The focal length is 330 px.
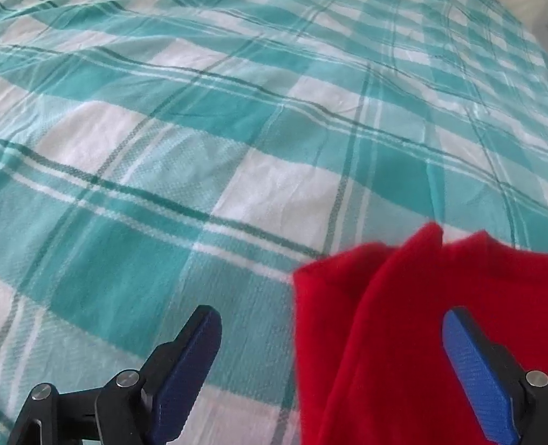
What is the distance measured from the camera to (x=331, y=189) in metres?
0.25

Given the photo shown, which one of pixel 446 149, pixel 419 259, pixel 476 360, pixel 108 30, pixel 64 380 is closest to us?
pixel 476 360

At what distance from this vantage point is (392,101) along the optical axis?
0.38 metres

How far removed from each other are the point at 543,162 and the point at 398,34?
453 millimetres

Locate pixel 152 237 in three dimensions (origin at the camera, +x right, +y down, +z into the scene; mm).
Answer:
(-77, 9, 200)

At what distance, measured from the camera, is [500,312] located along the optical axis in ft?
0.67

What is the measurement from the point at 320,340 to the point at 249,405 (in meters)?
0.05

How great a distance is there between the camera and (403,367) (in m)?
0.16

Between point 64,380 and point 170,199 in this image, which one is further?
point 170,199

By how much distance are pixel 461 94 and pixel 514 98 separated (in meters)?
0.25

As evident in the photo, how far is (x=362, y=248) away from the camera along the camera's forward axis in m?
0.21

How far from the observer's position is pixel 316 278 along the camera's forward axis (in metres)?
0.19

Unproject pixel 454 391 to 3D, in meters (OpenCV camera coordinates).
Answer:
(0.103, 0.103, 0.159)

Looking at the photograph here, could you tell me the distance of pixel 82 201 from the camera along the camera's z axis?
20.6 cm

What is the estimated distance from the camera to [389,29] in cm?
65.7

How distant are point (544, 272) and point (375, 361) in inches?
8.10

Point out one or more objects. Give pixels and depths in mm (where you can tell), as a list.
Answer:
- teal-and-white checked bed cover (173, 132): 260 mm
- small red knit sweater (448, 381)

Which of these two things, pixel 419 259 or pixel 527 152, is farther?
pixel 527 152
